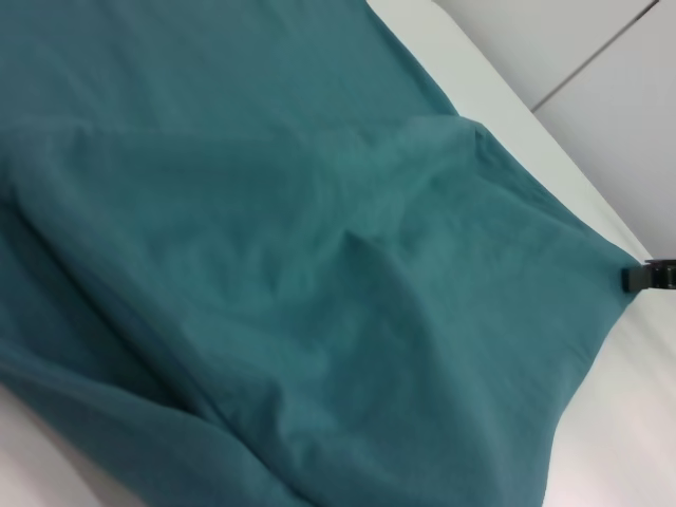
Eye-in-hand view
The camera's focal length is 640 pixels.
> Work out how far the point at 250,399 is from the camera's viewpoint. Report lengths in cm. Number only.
23.9
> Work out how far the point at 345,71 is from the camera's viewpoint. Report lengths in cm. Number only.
51.8
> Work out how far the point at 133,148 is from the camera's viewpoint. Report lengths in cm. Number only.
28.8
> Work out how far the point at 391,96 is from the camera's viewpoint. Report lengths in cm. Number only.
54.7
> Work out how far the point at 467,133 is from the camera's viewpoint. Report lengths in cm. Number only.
55.1
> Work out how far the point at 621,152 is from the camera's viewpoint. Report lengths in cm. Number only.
84.9
